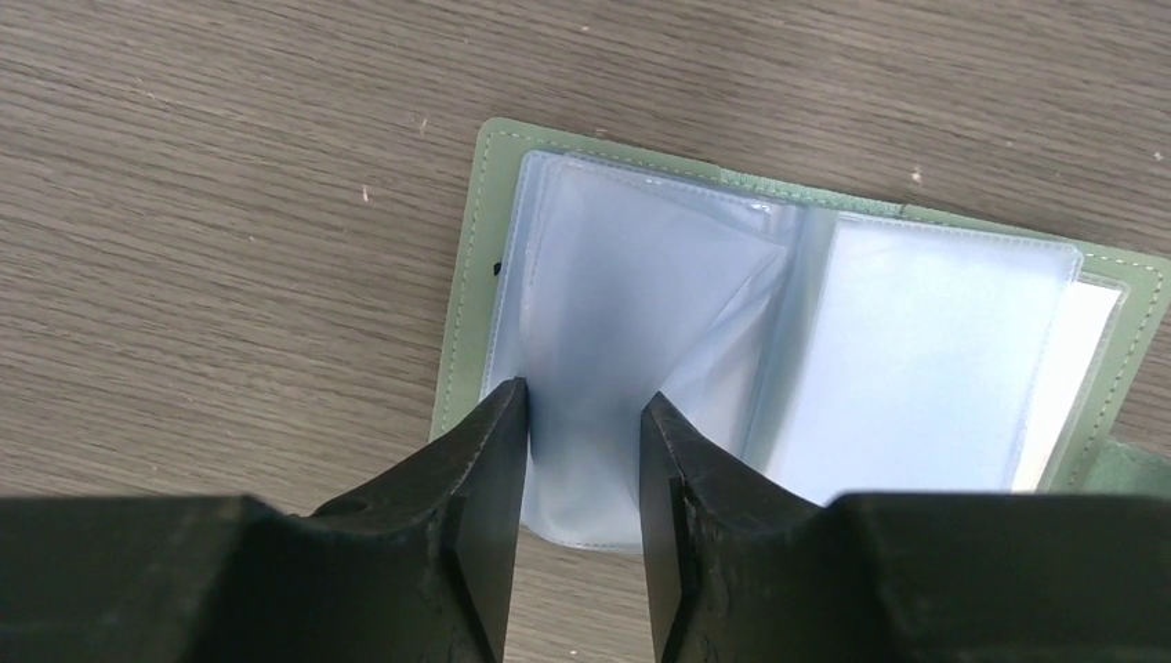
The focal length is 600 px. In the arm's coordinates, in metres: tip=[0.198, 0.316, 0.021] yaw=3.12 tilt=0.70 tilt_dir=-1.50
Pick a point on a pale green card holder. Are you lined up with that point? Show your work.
Pale green card holder: at (1099, 466)
Going straight down, the gripper lands at: (576, 401)
Error right in the picture ~ 0.140 m
Error up in the picture ~ -0.018 m
Picture right, in the arm's axes = (cos(yaw), sin(yaw)) = (cos(3.12), sin(3.12)) = (-1.000, 0.022)
Picture up, in the arm's axes = (-sin(yaw), cos(yaw)) = (-0.022, -1.000)
Move = error right * picture right + error up * picture up = 0.140 * (-1.000, 0.022) + (-0.018) * (-0.022, -1.000) = (-0.140, 0.021) m
Target = tip + move = (0.198, 0.316) + (-0.140, 0.021) = (0.058, 0.337) m
Distance to move = sqrt((-0.140)**2 + 0.021**2) = 0.142 m
Lined up (within 0.02 m)? 0.142 >= 0.02, so no
